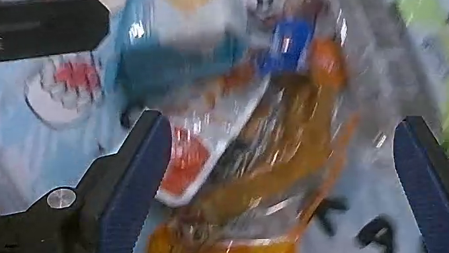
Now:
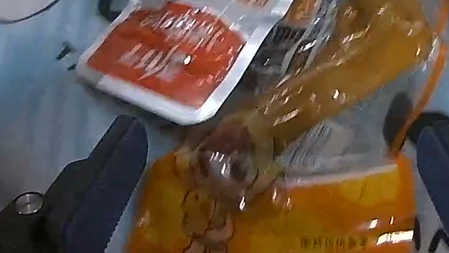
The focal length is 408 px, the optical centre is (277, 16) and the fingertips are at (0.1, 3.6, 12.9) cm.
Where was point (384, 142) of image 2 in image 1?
[297, 218]
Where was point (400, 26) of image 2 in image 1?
[309, 144]
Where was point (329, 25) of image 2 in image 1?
[266, 140]
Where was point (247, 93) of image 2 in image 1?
[211, 186]
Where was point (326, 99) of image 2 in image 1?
[255, 193]
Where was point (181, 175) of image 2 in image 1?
[169, 236]
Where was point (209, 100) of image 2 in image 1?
[187, 191]
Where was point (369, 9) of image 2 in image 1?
[293, 129]
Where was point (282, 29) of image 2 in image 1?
[237, 142]
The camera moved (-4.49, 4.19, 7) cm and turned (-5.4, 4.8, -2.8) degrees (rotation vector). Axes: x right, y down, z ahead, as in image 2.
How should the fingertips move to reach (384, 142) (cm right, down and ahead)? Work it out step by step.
Match in image 1: (297, 218)
Lens distortion: large, but it mostly cancels out here
Without the rotation = (297, 218) rotated by (5.4, -4.8, 2.8) degrees = (254, 172)
Parallax in x = 254 - 384 = -130 px
Pixels from centre = 254 - 277 = -23 px
Depth = (focal length · move right - pixels from centre · move ahead) / parallax = (408 · (-4.49) - (-23) · 7) / (-130) = (-1831.92 - (-161)) / (-130) = -1670.92 / (-130) = 12.9 cm
Right of the camera ≈ 3.6 cm
Down from the camera ≈ 4.2 cm
Offset = (right, down, depth) - fingertips = (3.6, 4.2, 12.9) - (0.1, 3.6, 12.9) = (3.5, 0.6, 0.0) cm
Between the fingers? maybe
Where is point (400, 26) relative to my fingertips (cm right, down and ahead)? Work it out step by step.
Match in image 1: (309, 144)
Lens distortion: small
Without the rotation = (309, 144) rotated by (5.4, -4.8, 2.8) degrees = (269, 103)
Parallax in x = 269 - 400 = -131 px
Pixels from centre = 269 - 277 = -8 px
Depth = (focal length · move right - pixels from centre · move ahead) / parallax = (408 · (-4.49) - (-8) · 7) / (-131) = (-1831.92 - (-56)) / (-131) = -1775.92 / (-131) = 13.6 cm
Right of the camera = (x - centre x) · depth / focal length = (400 - 277) · 13.6 / 408 = 4.1 cm
Down from the camera = (y - centre y) · depth / focal length = (26 - 16) · 13.6 / 408 = 0.3 cm
Offset = (right, down, depth) - fingertips = (4.1, 0.3, 13.6) - (0.1, 3.6, 12.9) = (4.0, -3.3, 0.7) cm
Between the fingers? no
